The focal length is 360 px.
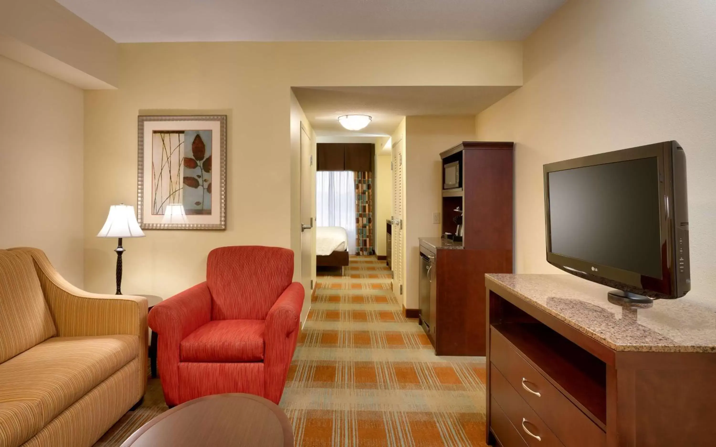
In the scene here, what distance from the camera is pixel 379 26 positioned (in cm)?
278

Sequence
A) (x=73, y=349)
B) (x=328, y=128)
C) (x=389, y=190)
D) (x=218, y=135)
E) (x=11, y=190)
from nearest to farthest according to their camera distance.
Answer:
1. (x=73, y=349)
2. (x=11, y=190)
3. (x=218, y=135)
4. (x=328, y=128)
5. (x=389, y=190)

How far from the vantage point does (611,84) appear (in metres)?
1.97

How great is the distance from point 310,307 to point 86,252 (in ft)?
7.75

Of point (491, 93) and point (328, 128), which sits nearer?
point (491, 93)

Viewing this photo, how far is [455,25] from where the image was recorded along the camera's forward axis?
109 inches

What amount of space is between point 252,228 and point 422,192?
1899 mm

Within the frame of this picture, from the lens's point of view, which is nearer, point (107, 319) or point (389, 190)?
point (107, 319)

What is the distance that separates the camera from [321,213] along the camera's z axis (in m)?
8.65

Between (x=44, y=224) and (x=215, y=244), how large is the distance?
118 centimetres

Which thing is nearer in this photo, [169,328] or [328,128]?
[169,328]

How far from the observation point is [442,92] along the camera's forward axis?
10.5ft

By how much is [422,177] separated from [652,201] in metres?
2.82

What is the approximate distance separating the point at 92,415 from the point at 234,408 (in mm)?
896

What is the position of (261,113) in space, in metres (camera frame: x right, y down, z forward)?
(-0.81, -0.92, 3.06)

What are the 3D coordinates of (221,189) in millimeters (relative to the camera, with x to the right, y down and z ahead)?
(-1137, -280, 3029)

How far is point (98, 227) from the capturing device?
308cm

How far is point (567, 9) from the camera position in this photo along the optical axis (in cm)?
240

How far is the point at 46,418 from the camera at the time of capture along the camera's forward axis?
1.50 m

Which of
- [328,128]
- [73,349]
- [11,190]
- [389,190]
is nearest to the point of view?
[73,349]

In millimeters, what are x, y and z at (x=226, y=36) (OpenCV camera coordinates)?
(-1065, -1509, 2947)

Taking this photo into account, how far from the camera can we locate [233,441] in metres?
1.26

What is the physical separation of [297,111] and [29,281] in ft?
7.70
